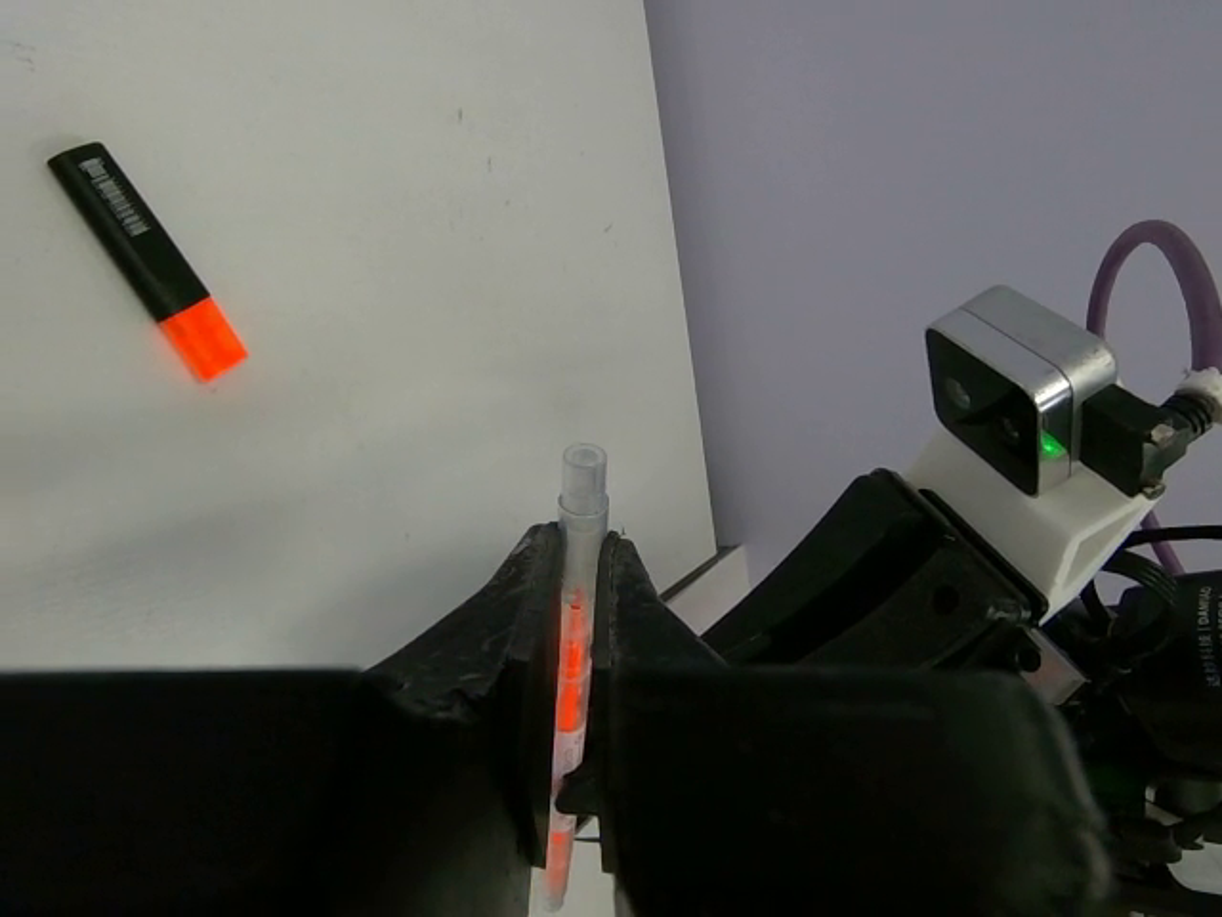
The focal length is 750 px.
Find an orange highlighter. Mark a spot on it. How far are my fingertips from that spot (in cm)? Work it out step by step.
Where the fingertips would meet: pixel (580, 549), depth: about 14.9 cm
Orange highlighter: pixel (176, 297), depth: about 32.9 cm
Ahead = object depth - fingertip depth = 32.9 - 14.9 = 18.0 cm
Right of the fingertips: about -18.6 cm
Down from the fingertips: about -9.1 cm
Total distance = sqrt(ahead^2 + right^2 + down^2) = sqrt(18.0^2 + (-18.6)^2 + (-9.1)^2) = 27.4 cm
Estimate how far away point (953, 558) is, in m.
0.187
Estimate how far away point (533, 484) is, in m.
0.549
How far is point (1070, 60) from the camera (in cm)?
58.9
